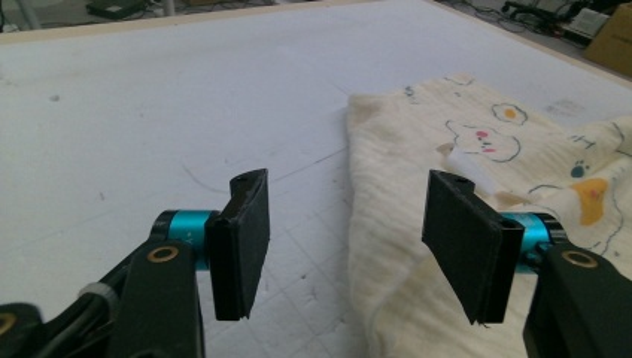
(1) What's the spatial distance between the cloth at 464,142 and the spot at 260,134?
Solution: about 0.149 meters
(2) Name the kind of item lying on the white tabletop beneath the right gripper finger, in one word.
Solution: Cloth
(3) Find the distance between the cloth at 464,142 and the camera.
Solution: about 0.239 meters
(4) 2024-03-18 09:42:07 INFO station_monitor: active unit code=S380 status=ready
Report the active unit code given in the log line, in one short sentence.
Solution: The active unit code is S380.
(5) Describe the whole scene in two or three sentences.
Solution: A gripper with two black fingers and teal fittings is held over a white, scuffed tabletop. A cream cloth printed with cartoon animals and a fried egg lies on the right side of the table. Cables and part of a brown box can be seen beyond the table's far edge.
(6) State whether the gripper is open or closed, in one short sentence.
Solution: The gripper is open.
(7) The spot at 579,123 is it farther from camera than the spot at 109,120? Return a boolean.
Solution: true
